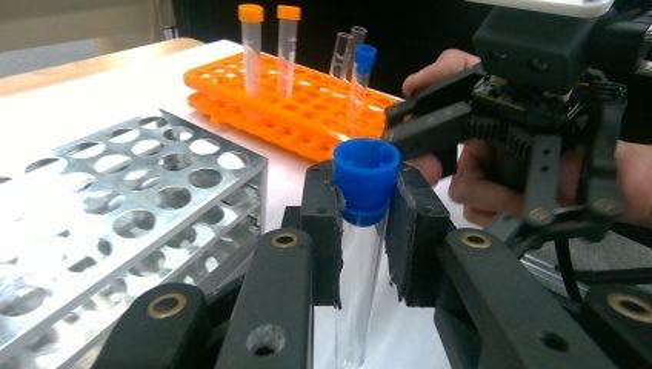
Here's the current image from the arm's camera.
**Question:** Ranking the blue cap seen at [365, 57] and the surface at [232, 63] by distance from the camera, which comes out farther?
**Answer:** It would be the surface at [232, 63].

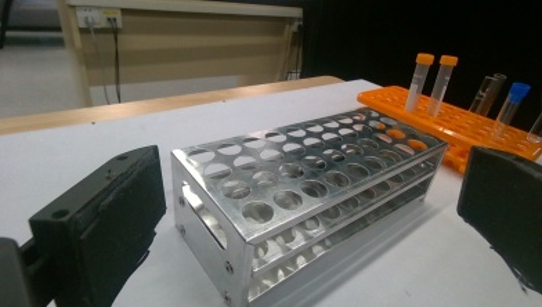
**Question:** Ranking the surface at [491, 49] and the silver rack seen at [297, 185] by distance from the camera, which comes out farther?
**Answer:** It would be the surface at [491, 49].

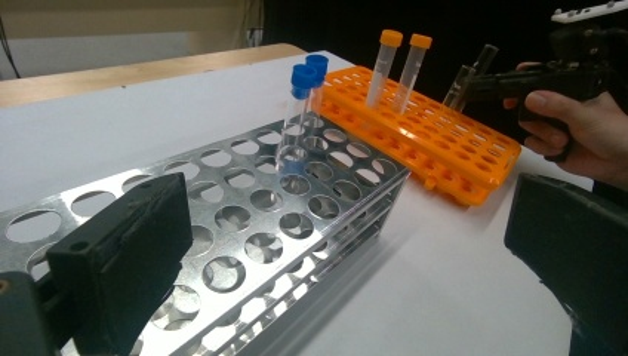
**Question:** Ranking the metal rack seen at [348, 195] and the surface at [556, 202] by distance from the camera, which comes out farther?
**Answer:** It would be the metal rack seen at [348, 195].

